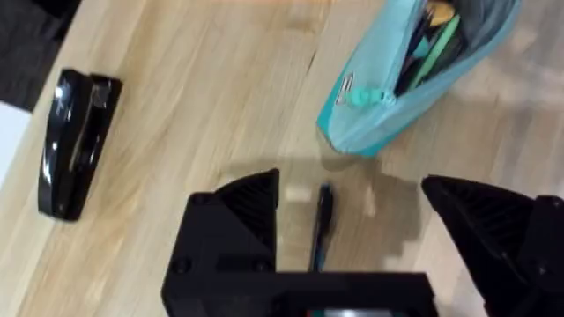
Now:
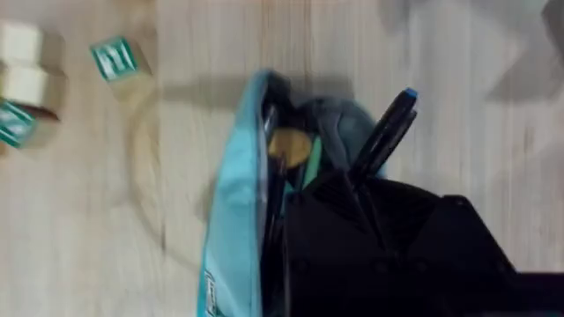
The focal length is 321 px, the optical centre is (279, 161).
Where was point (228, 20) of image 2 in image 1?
out of view
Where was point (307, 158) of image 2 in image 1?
[446, 24]
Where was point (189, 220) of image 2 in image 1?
[335, 54]
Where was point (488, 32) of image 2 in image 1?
out of view
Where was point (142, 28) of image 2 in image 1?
out of view
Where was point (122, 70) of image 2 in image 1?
out of view
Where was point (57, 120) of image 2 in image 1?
out of view
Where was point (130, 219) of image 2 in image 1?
[294, 40]
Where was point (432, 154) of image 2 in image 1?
[543, 64]
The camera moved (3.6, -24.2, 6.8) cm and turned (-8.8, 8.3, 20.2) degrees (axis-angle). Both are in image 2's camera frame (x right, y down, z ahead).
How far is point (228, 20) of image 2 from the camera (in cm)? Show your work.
In image 1: out of view, so can't triangulate
Depth ≈ 28.7 cm
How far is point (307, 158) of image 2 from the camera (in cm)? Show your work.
In image 1: (446, 24)
Lens distortion: small
With the camera's turn undone = (446, 24) rotated by (8.8, -8.3, -20.2) degrees = (337, -74)
Parallax in y = -74 − 158 = -232 px
Pixels from centre = -74 − 161 = -235 px
Depth = (focal length × move down − pixels from centre × move ahead) ÷ parallax = (321 × (-24.2) − (-235) × 6.8) ÷ (-232) = (-7768.2 − (-1598)) ÷ (-232) = -6170.2 ÷ (-232) = 26.6 cm
